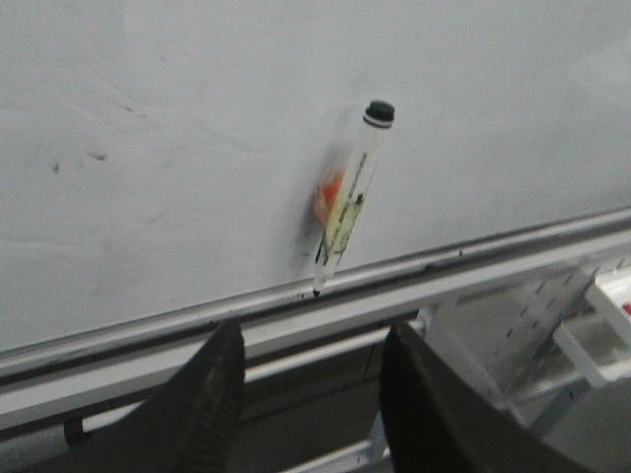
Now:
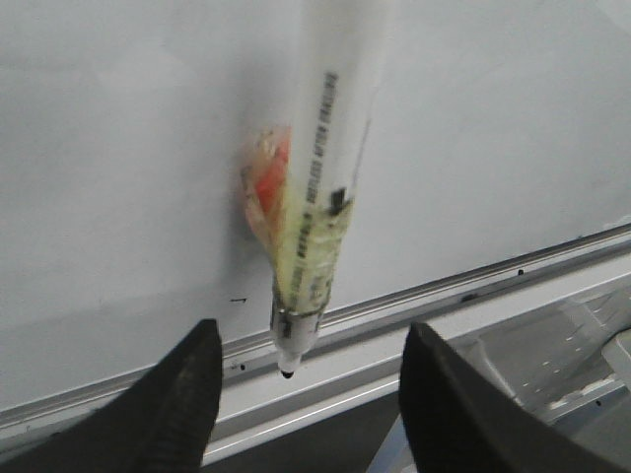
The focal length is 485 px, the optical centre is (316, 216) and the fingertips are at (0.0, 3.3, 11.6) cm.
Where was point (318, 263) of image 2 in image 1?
[346, 225]
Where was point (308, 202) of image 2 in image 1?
[348, 197]
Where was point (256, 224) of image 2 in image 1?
[321, 209]
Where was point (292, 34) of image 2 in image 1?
[354, 135]
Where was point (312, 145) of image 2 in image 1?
[354, 176]
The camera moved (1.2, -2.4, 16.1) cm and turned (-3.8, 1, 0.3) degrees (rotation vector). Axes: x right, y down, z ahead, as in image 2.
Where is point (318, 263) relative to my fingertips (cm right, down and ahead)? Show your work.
Match in image 1: (346, 225)
Lens distortion: small
Corrected for the turn = (346, 225) rotated by (3.8, -1, -0.3) degrees = (337, 193)
Shift in y = 193 - 263 = -70 px
Pixels from centre = 193 - 216 = -23 px
Depth = (focal length · move down - pixels from centre · move ahead) / shift = (485 · (-2.4) - (-23) · 16.1) / (-70) = (-1164 - (-370.3)) / (-70) = -793.7 / (-70) = 11.3 cm
Right of the camera = (x - centre x) · depth / focal length = (318 - 316) · 11.3 / 485 = 0.0 cm
Down from the camera = (y - centre y) · depth / focal length = (263 - 216) · 11.3 / 485 = 1.1 cm
From the fingertips = (right, down, depth) - fingertips = (0.0, 1.1, 11.3) - (0.0, 3.3, 11.6) = (0.0, -2.2, -0.3) cm
Between the fingers? no
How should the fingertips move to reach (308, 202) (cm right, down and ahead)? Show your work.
Match in image 1: (348, 197)
Lens distortion: small, but the parallax is too slight for a reliable depth
Depth by eye ≈ 10.4 cm
Right of the camera = (x - centre x) · depth / focal length = (308 - 316) · 10.4 / 485 = -0.2 cm
Down from the camera = (y - centre y) · depth / focal length = (202 - 216) · 10.4 / 485 = -0.3 cm
From the fingertips = (right, down, depth) - fingertips = (-0.2, -0.3, 10.4) - (0.0, 3.3, 11.6) = (-0.2, -3.6, -1.2) cm
Between the fingers? no
